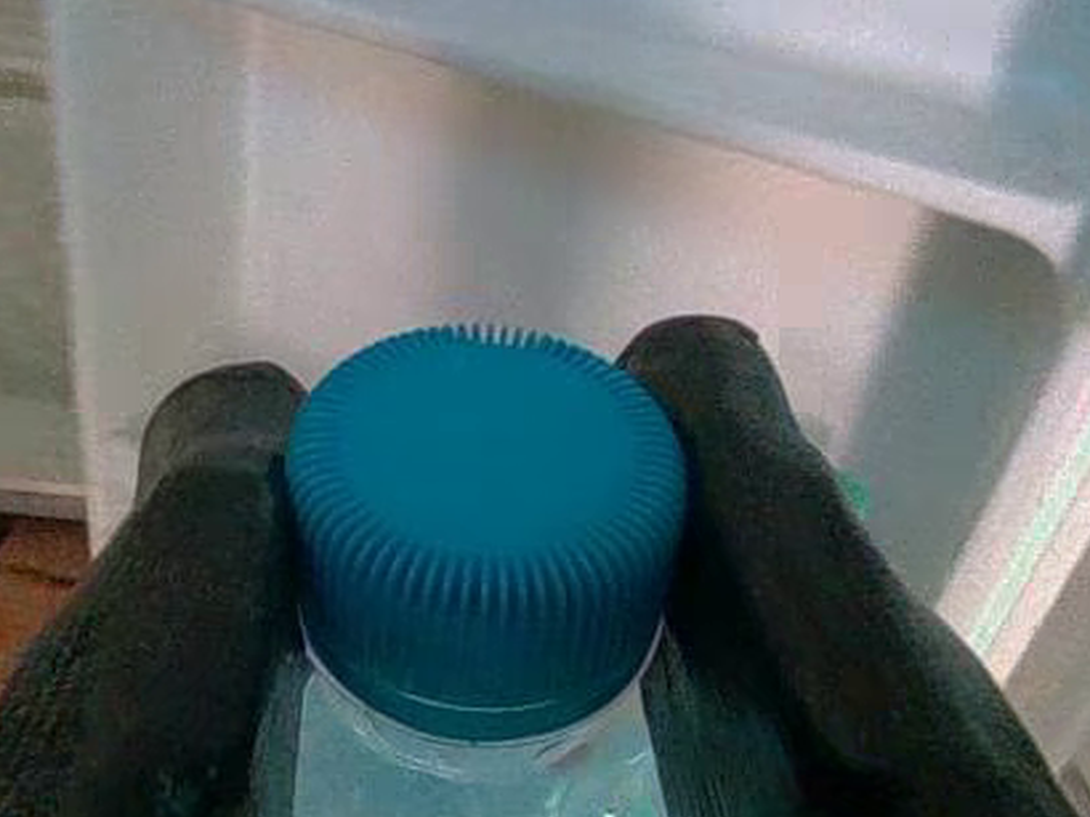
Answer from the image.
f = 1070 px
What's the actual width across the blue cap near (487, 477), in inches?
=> 1.0 in, roughly.
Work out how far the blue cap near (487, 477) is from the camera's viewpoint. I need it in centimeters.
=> It's roughly 7.7 cm from the lens.
